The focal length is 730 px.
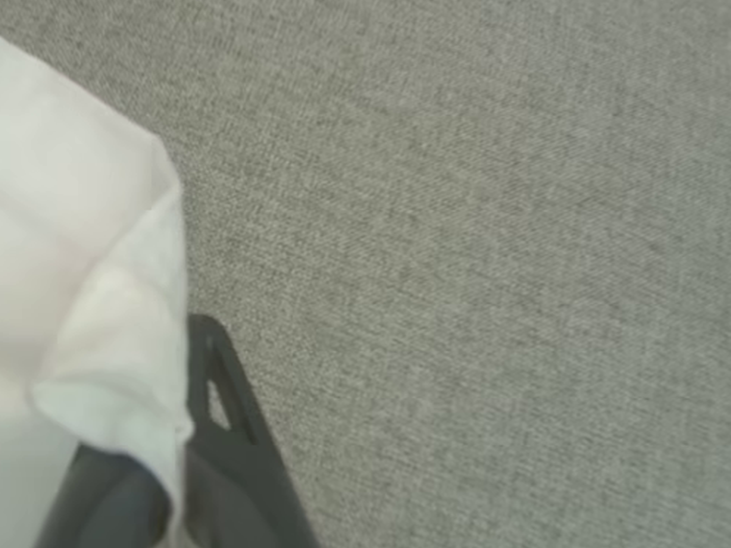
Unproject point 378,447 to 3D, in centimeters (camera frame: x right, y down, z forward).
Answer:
(0.2, 3.5, 15.3)

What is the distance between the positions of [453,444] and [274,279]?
5.0cm

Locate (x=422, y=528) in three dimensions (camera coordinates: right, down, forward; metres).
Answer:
(0.011, 0.051, 0.153)

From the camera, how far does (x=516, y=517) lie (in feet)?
0.534

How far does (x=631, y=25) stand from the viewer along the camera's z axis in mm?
220

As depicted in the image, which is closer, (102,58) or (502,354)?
(102,58)

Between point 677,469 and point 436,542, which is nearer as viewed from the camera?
point 436,542

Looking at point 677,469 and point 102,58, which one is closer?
point 102,58

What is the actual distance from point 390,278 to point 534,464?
0.049m

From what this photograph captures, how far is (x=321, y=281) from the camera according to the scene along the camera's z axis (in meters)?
0.158

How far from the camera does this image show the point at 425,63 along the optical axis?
0.610ft

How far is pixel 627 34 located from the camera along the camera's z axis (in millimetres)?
218

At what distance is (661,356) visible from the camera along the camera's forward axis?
0.621 feet

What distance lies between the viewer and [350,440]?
0.151 m

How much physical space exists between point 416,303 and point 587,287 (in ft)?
0.143

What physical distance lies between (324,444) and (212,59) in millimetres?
88

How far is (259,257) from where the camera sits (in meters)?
0.153

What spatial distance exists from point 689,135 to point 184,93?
133 mm

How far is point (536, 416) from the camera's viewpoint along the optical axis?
0.560 ft

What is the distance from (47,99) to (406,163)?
0.083 meters

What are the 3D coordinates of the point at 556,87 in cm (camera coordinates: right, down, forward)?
(4.6, -4.7, 20.1)
